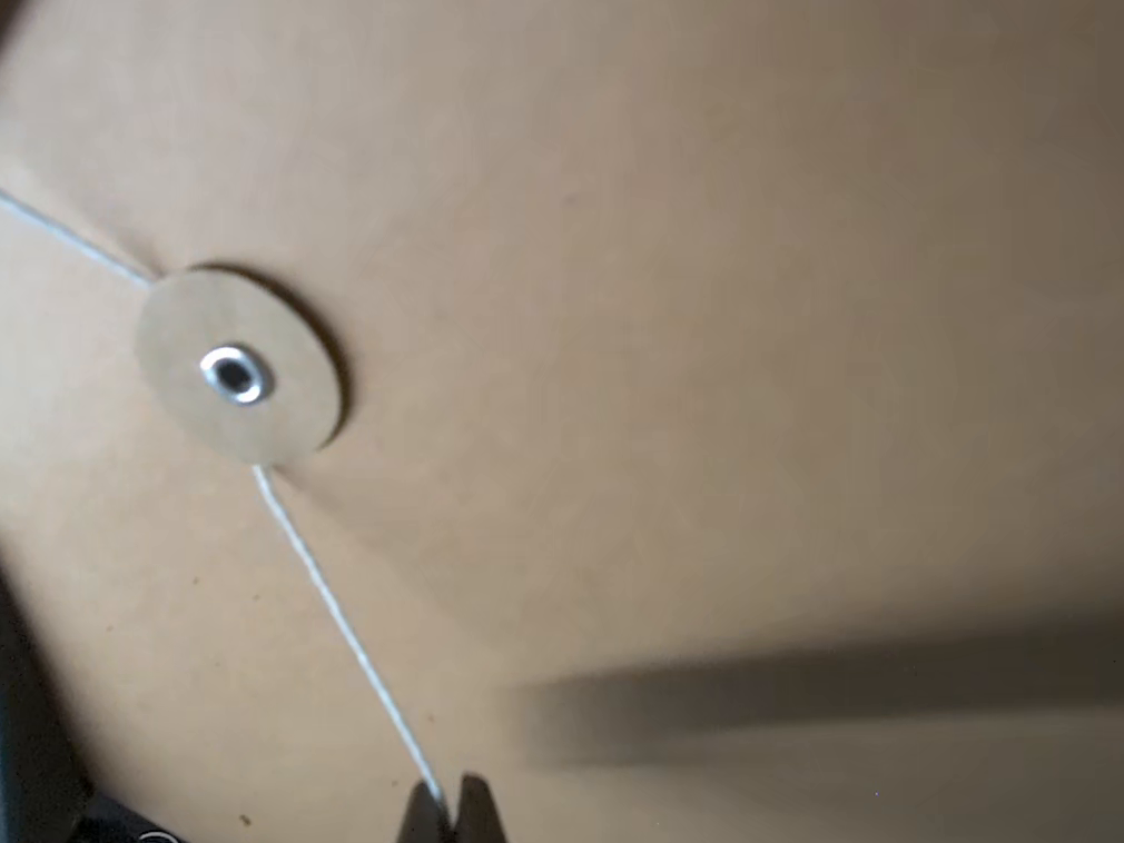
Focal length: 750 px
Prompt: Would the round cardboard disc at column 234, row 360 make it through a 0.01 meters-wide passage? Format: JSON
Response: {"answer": false}

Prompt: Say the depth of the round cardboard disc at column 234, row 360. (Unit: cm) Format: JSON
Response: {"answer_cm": 7}

